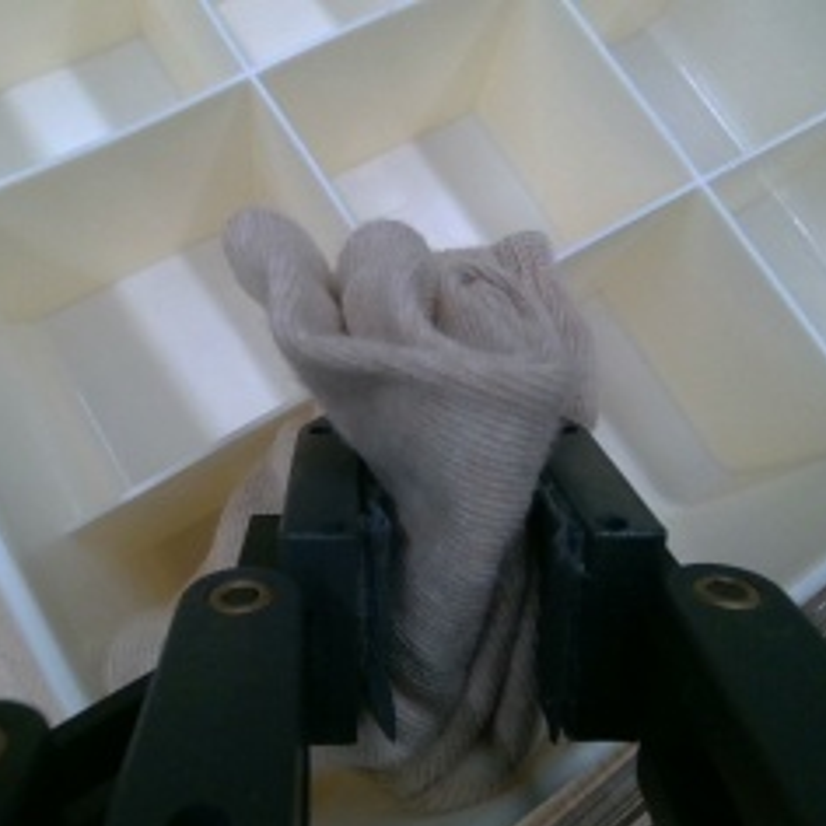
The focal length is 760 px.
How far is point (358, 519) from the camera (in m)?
0.075
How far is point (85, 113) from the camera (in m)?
0.182
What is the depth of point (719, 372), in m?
0.163
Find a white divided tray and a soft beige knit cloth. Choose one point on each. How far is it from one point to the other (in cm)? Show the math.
White divided tray: at (477, 106), depth ≈ 19.2 cm
Soft beige knit cloth: at (446, 400), depth ≈ 8.0 cm
Gap in the image plane ≈ 7.9 cm
Depth gap = 19.2 − 8.0 = 11.2 cm
Straight-line distance = √(gap in the image plane² + depth gap²) = √(7.9² + 11.2²) = 13.7 cm
